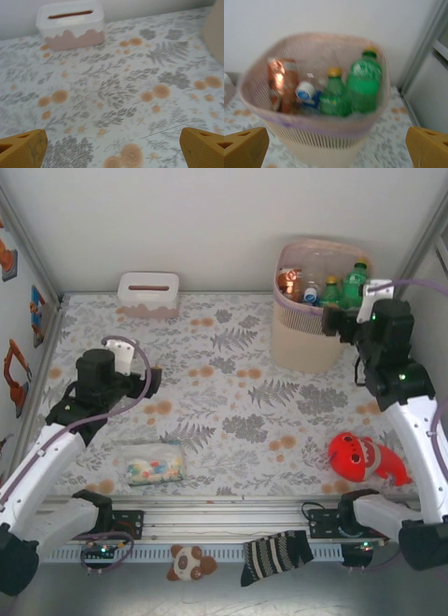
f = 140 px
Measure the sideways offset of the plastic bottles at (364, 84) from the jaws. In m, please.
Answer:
right by 0.048
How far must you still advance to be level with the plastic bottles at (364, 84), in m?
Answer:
0.146
